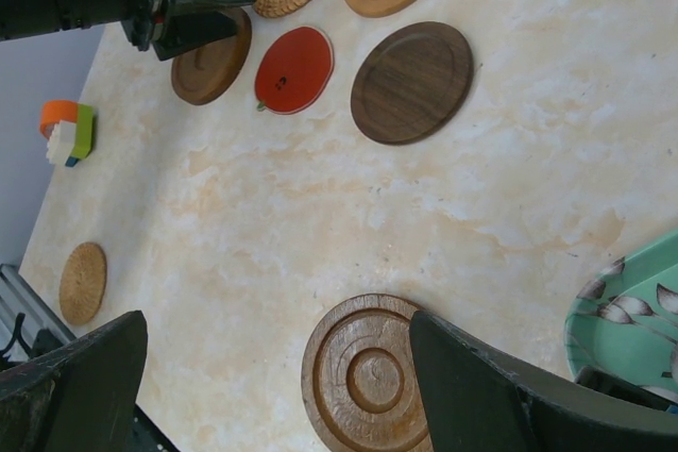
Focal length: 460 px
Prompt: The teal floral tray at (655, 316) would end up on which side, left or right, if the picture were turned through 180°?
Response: left

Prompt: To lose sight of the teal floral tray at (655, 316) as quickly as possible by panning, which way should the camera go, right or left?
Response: left

